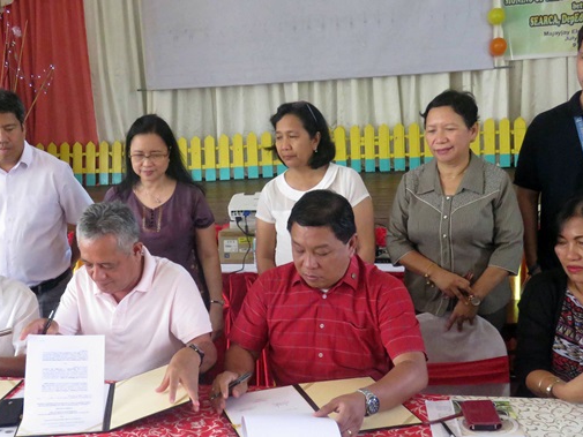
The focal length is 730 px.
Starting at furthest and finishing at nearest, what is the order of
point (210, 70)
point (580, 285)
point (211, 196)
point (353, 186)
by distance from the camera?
point (210, 70)
point (211, 196)
point (353, 186)
point (580, 285)

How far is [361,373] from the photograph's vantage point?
79.3 inches

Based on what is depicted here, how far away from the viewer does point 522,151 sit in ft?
8.66

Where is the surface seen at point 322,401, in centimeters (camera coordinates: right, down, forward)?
(7, 43, 173)

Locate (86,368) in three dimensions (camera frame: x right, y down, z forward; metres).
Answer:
(-0.47, 0.34, 1.65)

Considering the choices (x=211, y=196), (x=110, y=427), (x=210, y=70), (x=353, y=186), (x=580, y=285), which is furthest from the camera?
(x=210, y=70)

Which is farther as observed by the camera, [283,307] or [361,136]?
[361,136]

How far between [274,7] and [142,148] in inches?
184

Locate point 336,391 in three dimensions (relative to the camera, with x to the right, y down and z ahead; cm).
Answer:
(11, 42, 178)

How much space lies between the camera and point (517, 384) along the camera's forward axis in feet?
6.83

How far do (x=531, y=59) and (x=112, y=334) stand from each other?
5.44 meters

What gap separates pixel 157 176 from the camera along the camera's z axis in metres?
2.61

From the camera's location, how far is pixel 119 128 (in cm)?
743

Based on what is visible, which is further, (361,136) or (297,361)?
(361,136)

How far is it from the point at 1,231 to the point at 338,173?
1.33 meters

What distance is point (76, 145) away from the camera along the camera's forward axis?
7293 millimetres

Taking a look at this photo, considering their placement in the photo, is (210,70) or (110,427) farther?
(210,70)

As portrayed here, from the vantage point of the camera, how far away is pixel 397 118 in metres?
6.85

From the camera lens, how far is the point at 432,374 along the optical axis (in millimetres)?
2344

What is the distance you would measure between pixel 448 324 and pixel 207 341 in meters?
0.82

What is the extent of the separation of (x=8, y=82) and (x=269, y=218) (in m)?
5.61

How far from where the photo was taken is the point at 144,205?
2.62 metres

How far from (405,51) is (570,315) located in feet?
16.4
